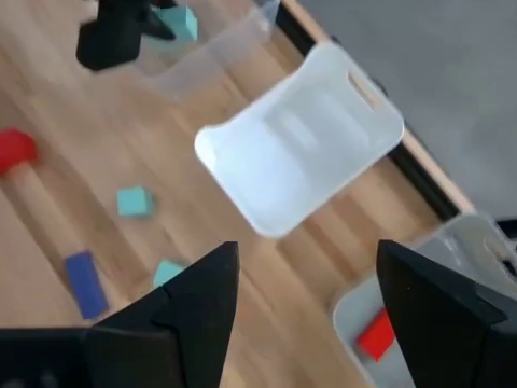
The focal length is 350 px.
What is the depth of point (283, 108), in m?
0.45
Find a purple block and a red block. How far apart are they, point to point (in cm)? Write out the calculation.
Purple block: pixel (86, 289), depth ≈ 39.8 cm
Red block: pixel (5, 150), depth ≈ 40.3 cm
Offset across the image ≈ 18.8 cm
Depth offset = 40.3 − 39.8 = 0.5 cm
Distance = √(offset across the image² + depth offset²) = √(18.8² + 0.5²) = 18.8 cm
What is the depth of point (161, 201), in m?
0.43
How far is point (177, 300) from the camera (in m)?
0.07
